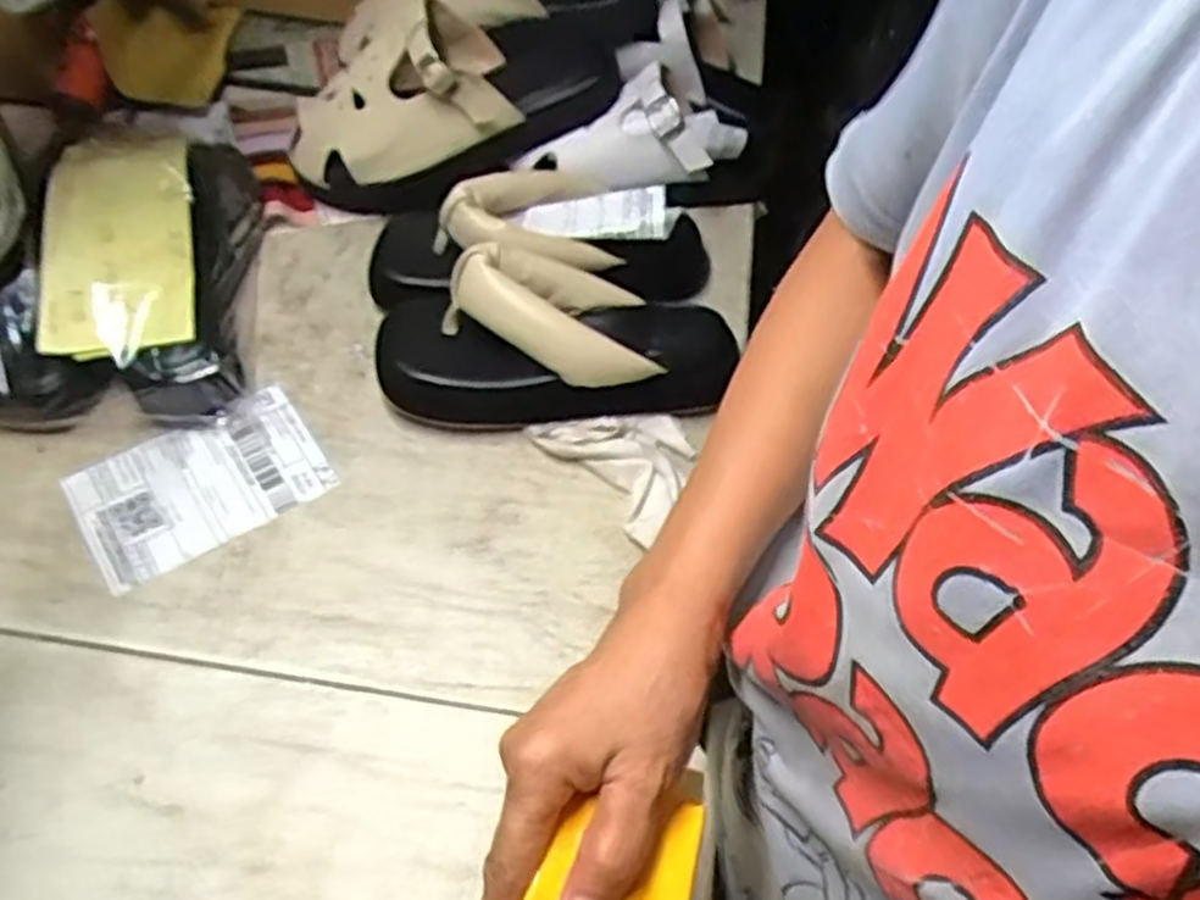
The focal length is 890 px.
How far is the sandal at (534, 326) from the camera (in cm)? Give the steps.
Edge pixels: (374, 349), (740, 349)
Real span ≈ 25.2 cm
Span in pixels = 740 − 374 = 366 px
Depth = focal length × real span / span in pixels = 890 × 25.2 / 366 = 61.3 cm
